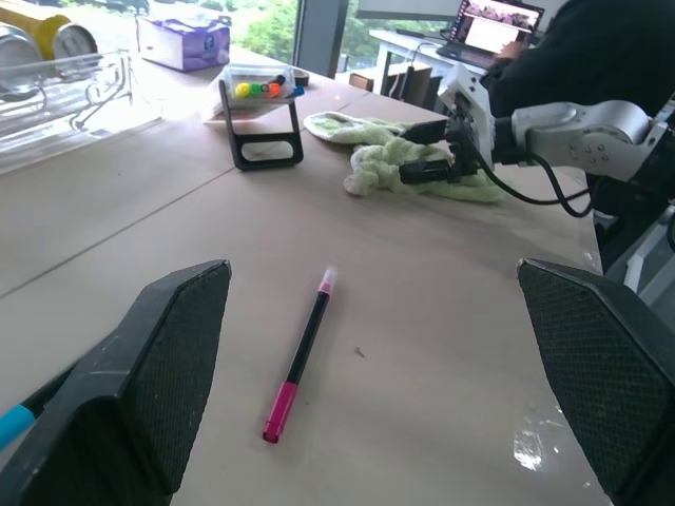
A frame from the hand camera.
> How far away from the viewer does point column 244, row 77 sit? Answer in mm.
408 mm
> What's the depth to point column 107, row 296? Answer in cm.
26.9 cm
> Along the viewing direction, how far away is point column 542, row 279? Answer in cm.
8.9 cm
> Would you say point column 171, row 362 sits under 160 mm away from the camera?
Yes
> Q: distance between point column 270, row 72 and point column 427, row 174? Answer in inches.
7.6 in
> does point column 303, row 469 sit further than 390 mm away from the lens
No
